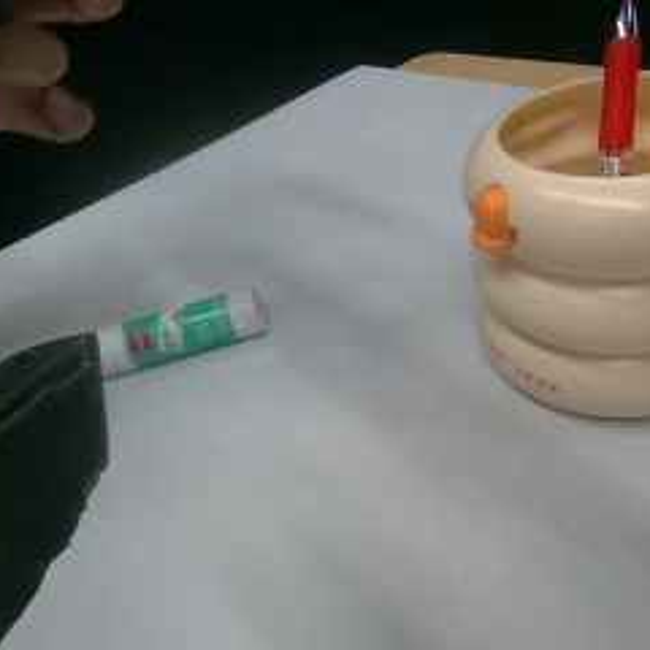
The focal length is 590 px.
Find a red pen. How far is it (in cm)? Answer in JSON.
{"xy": [624, 47], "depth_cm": 20.7}
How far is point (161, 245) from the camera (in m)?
0.420
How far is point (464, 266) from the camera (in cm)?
31.4
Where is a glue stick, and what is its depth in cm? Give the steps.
Pixel: (215, 320)
Edges: (174, 310), (186, 354)
Apparent size = sqrt((186 - 174)**2 + (354 - 310)**2) = 46 px
Actual size ~ 2.4 cm
Distance from the camera = focal length * actual size / apparent size = 590 * 2.4 / 46 = 30.8 cm
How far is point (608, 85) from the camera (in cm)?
21.1
